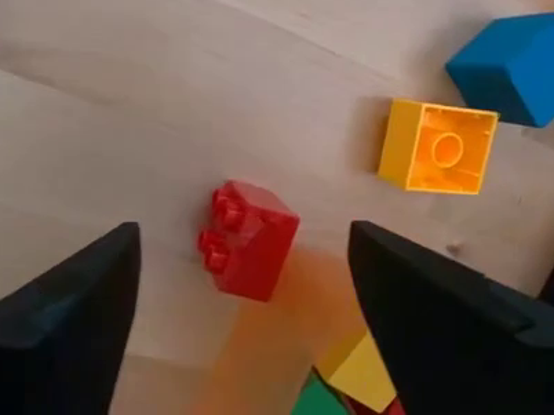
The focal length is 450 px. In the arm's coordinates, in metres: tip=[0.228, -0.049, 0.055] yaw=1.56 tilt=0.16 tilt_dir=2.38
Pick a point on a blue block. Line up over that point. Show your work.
Blue block: at (522, 64)
Spot straight below the gripper: (222, 176)
Gap right in the picture ≈ 0.102 m
Gap up in the picture ≈ 0.042 m
Picture right, in the arm's axes = (cos(yaw), sin(yaw)) = (cos(1.56), sin(1.56)) = (0.011, 1.000)
Picture up, in the arm's axes = (-sin(yaw), cos(yaw)) = (-1.000, 0.011)
Move = gap right × picture right + gap up × picture up = 0.102 × (0.011, 1.000) + 0.042 × (-1.000, 0.011) = (-0.041, 0.102) m
Goal = tip + move = (0.228, -0.049) + (-0.041, 0.102) = (0.187, 0.053) m
Distance to move = √((-0.041)² + 0.102²) = 0.110 m
Lined up to begin with (within 0.02 m)? 0.110 ≥ 0.02, so no
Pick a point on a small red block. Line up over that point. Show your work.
Small red block: at (245, 239)
Spot straight below the gripper: (222, 176)
Gap right in the picture ≈ 0.004 m
Gap up in the picture ≈ -0.015 m
Picture right, in the arm's axes = (cos(yaw), sin(yaw)) = (cos(1.56), sin(1.56)) = (0.011, 1.000)
Picture up, in the arm's axes = (-sin(yaw), cos(yaw)) = (-1.000, 0.011)
Move = gap right × picture right + gap up × picture up = 0.004 × (0.011, 1.000) + (-0.015) × (-1.000, 0.011) = (0.015, 0.004) m
Goal = tip + move = (0.228, -0.049) + (0.015, 0.004) = (0.243, -0.045) m
Distance to move = √(0.015² + 0.004²) = 0.016 m
Lined up to begin with (within 0.02 m)? 0.016 < 0.02, so yes
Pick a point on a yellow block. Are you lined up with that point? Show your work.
Yellow block: at (438, 145)
Spot straight below the gripper: (222, 176)
Gap right in the picture ≈ 0.080 m
Gap up in the picture ≈ 0.013 m
Picture right, in the arm's axes = (cos(yaw), sin(yaw)) = (cos(1.56), sin(1.56)) = (0.011, 1.000)
Picture up, in the arm's axes = (-sin(yaw), cos(yaw)) = (-1.000, 0.011)
Move = gap right × picture right + gap up × picture up = 0.080 × (0.011, 1.000) + 0.013 × (-1.000, 0.011) = (-0.012, 0.080) m
Goal = tip + move = (0.228, -0.049) + (-0.012, 0.080) = (0.216, 0.031) m
Distance to move = √((-0.012)² + 0.080²) = 0.081 m
Lined up (within 0.02 m)? 0.081 ≥ 0.02, so no
